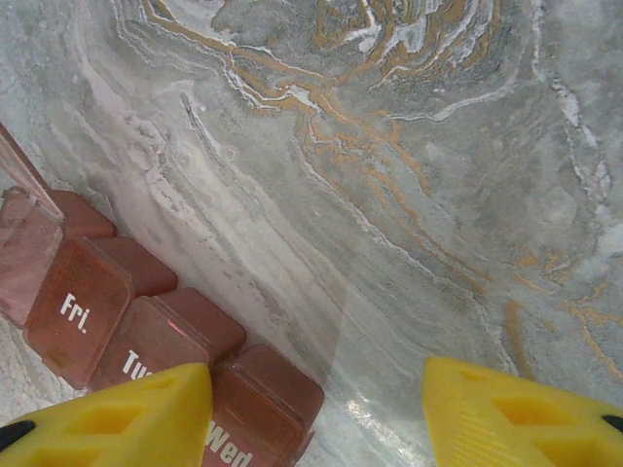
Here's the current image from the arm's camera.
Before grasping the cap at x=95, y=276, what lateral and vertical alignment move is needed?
6.1 centimeters to the left / 1.7 centimeters up.
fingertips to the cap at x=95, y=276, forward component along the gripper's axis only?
2.0 centimeters.
